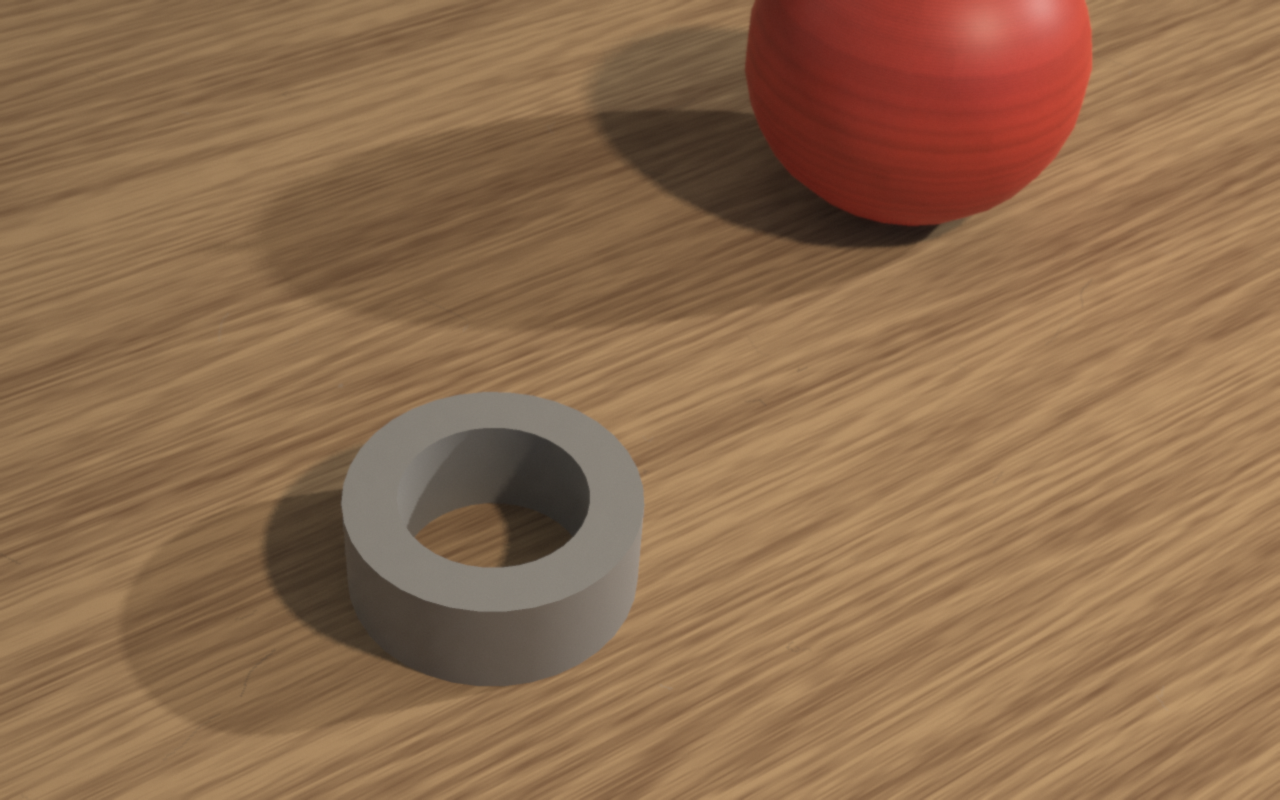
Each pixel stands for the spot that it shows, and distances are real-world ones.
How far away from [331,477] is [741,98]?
15.3cm

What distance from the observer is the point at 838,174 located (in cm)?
35.4

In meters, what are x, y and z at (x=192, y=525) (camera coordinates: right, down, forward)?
(-0.079, 0.022, 0.306)

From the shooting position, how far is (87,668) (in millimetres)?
282

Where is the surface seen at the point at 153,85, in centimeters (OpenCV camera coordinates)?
(-11.3, -7.3, 40.3)

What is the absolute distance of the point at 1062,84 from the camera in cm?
34.6

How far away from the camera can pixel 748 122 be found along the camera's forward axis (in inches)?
16.03

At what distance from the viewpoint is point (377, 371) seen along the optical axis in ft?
1.107

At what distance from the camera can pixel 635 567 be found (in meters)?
0.292

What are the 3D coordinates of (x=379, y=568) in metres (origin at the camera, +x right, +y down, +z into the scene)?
(-0.041, 0.027, 0.276)

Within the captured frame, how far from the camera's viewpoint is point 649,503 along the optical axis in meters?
0.316

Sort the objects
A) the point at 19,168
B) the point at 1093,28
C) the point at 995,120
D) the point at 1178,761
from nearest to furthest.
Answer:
the point at 1178,761 → the point at 995,120 → the point at 19,168 → the point at 1093,28

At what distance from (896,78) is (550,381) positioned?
0.089 meters

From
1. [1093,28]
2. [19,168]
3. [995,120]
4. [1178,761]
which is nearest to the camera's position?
[1178,761]

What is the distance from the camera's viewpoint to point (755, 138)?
1.321 feet

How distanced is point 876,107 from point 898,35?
0.57 inches

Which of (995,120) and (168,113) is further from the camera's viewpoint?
(168,113)

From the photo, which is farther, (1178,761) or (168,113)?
(168,113)

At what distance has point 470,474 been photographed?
30.8 centimetres

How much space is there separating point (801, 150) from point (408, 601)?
5.35 inches

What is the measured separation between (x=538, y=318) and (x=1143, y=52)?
7.35 inches
